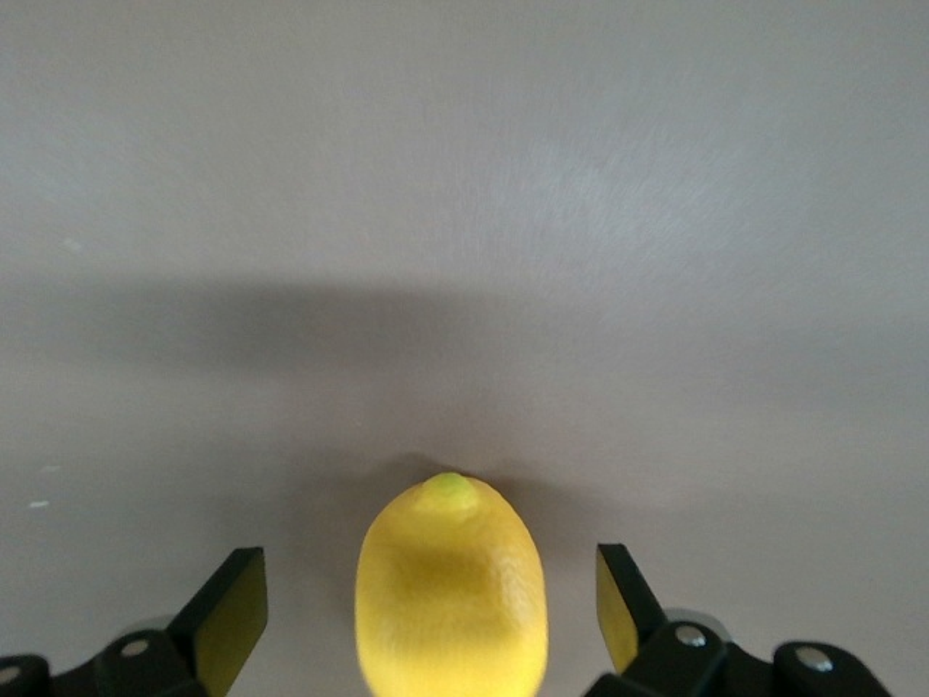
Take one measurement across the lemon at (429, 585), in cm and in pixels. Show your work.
Actual size ≈ 5.7 cm
Opposite edges: (356, 585), (545, 585)
Apparent size = 545 - 356 = 189 px
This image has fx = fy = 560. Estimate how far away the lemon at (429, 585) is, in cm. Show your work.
Distance from the camera = focal length × actual size / apparent size = 560 × 5.7 / 189 = 16.9 cm
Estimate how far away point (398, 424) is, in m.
0.20
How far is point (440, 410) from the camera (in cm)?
20.3
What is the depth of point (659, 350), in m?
0.20
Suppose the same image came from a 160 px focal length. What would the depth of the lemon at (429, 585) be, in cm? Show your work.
Distance from the camera = focal length × actual size / apparent size = 160 × 5.7 / 189 = 4.8 cm
